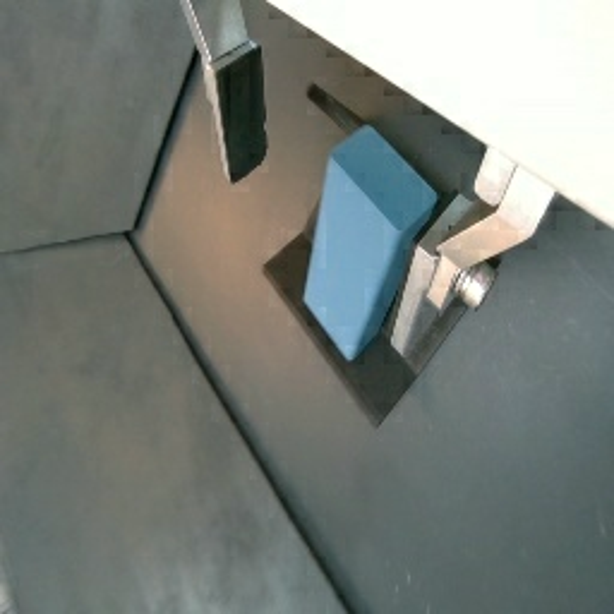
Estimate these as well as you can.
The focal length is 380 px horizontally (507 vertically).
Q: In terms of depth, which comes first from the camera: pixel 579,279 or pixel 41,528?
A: pixel 579,279
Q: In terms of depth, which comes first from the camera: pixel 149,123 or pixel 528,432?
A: pixel 528,432
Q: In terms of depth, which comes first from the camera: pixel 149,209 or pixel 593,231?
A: pixel 593,231
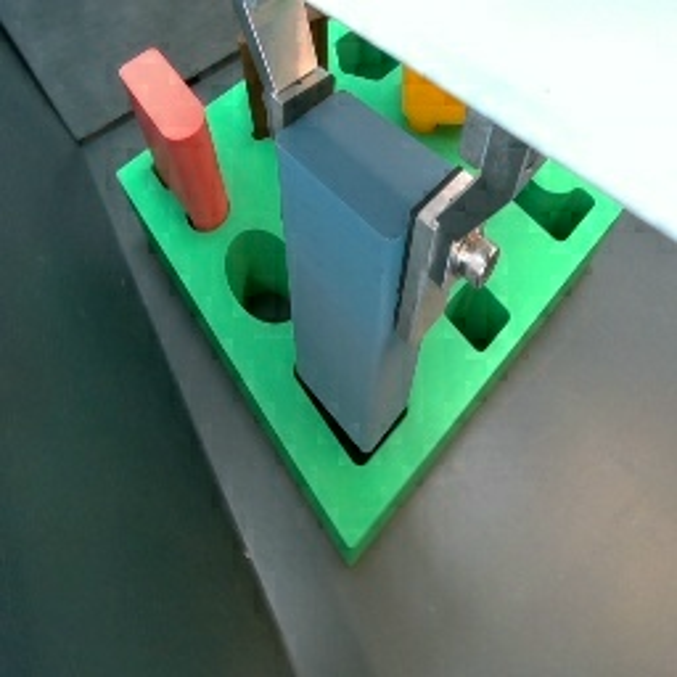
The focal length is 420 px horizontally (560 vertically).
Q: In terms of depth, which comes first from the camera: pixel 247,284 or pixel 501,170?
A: pixel 501,170
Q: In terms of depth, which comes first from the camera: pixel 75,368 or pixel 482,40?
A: pixel 482,40
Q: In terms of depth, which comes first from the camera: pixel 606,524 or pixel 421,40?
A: pixel 421,40
